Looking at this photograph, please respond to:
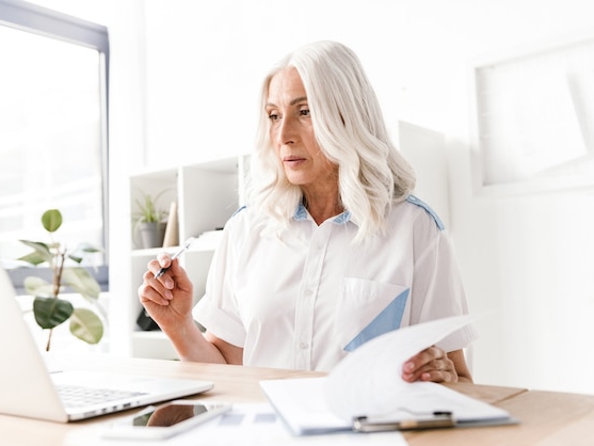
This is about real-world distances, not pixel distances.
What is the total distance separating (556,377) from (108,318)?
2.20 m

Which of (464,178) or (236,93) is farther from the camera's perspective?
(236,93)

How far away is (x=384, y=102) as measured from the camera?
254 centimetres

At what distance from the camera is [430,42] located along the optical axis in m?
2.42

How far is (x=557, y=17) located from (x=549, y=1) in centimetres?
6

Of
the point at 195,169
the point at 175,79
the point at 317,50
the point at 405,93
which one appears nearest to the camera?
the point at 317,50

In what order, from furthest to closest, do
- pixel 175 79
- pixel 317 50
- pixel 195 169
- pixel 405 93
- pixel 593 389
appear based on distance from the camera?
pixel 175 79 > pixel 195 169 > pixel 405 93 > pixel 593 389 > pixel 317 50

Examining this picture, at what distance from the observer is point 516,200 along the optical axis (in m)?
2.18

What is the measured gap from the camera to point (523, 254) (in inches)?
85.1

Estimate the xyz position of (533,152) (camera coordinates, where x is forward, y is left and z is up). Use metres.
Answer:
(2.15, -0.78, 0.23)

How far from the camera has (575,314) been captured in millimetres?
2055

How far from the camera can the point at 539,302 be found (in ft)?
6.98

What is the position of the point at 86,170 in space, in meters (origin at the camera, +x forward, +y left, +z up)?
(3.59, 1.15, 0.29)

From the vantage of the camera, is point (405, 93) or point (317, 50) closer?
point (317, 50)

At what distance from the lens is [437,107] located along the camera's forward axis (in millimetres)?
2392

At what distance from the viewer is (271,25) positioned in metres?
2.99

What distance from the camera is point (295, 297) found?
149cm

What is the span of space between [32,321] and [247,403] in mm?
2925

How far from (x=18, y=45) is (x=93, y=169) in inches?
28.7

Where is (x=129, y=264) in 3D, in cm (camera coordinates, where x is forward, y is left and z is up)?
(311, 79, -19)

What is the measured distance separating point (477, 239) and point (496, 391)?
5.01ft

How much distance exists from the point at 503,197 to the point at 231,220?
1016 millimetres
